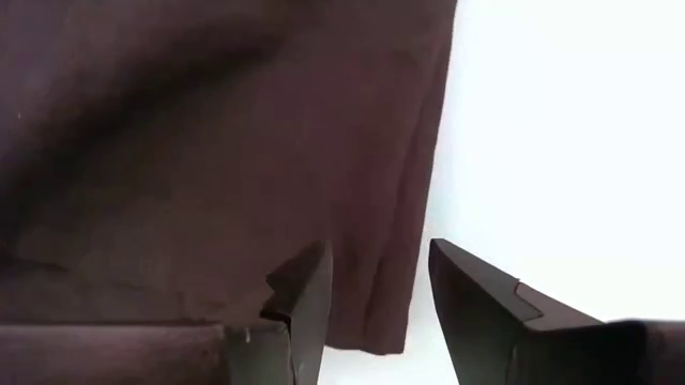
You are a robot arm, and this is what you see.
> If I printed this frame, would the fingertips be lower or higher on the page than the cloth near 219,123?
lower
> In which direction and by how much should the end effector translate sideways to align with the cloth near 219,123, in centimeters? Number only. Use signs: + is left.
5.8
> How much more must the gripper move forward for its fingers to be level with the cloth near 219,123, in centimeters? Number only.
2.9
